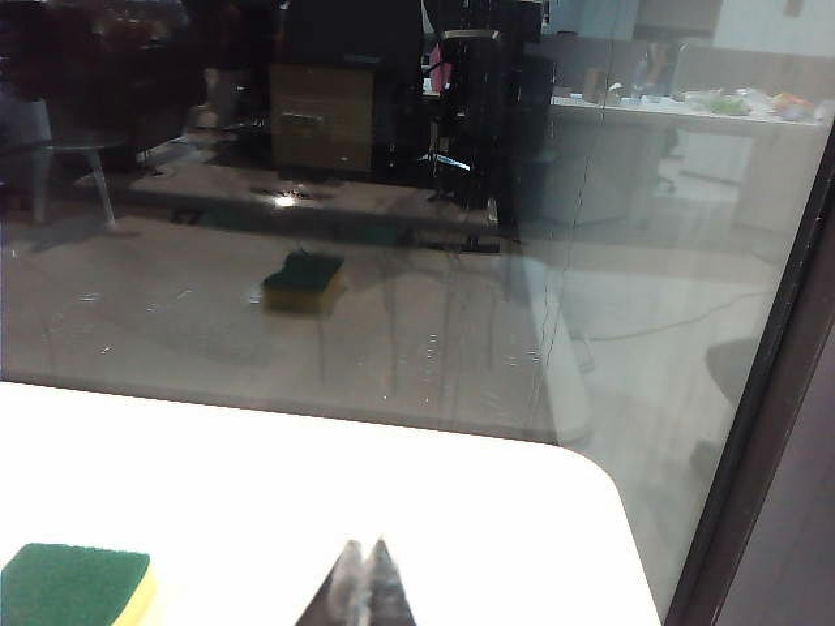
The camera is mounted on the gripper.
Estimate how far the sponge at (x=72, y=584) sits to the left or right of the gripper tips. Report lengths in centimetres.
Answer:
Left 16.7 centimetres.
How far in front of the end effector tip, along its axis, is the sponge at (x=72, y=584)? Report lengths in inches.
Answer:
4.4 inches.
